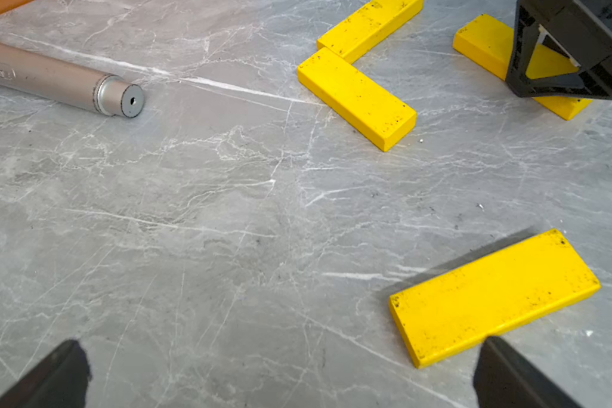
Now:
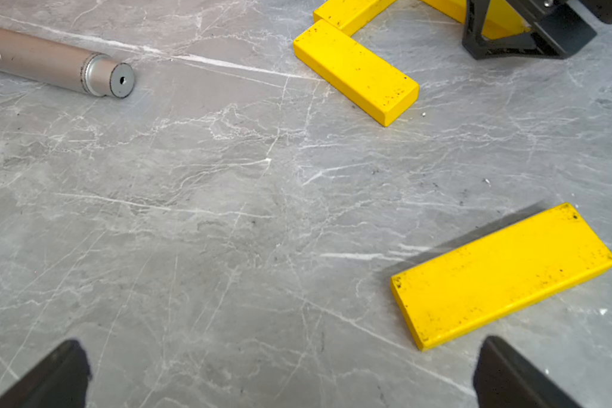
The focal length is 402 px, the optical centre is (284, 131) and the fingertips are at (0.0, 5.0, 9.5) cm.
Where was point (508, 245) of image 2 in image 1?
[500, 268]
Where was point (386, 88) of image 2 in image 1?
[386, 115]
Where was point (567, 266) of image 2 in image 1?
[555, 289]
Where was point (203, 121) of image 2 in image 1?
[209, 142]
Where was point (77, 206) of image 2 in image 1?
[87, 221]
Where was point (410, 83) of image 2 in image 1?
[408, 111]
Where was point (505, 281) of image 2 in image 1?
[497, 302]
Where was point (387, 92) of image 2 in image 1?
[386, 118]
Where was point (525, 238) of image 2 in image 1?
[516, 261]
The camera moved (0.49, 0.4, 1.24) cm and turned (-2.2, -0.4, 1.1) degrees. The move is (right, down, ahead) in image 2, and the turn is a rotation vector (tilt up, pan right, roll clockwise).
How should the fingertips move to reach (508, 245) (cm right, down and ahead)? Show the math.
In image 1: (500, 268)
Lens distortion: small
With the camera's turn undone = (500, 268) rotated by (2.2, 0.4, -1.1) degrees = (503, 247)
Shift in x = 503 - 508 = -5 px, too small to triangulate
Depth ~ 18.3 cm
Right of the camera ~ 10.3 cm
Down from the camera ~ 4.9 cm
Offset = (right, down, depth) - fingertips = (10.3, 4.9, 18.3) - (0.0, 5.0, 9.5) = (10.3, -0.1, 8.8) cm
Would closing now pinch that exact spot? no
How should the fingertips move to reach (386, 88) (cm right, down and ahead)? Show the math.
In image 1: (386, 115)
Lens distortion: small
With the camera's turn undone = (386, 115) rotated by (2.2, 0.4, -1.1) degrees = (389, 97)
Shift in y = 97 - 88 = 9 px, too small to triangulate
Depth ~ 24.6 cm
Right of the camera ~ 6.3 cm
Down from the camera ~ -2.4 cm
Offset = (right, down, depth) - fingertips = (6.3, -2.4, 24.6) - (0.0, 5.0, 9.5) = (6.3, -7.4, 15.1) cm
Would closing now pinch that exact spot? no
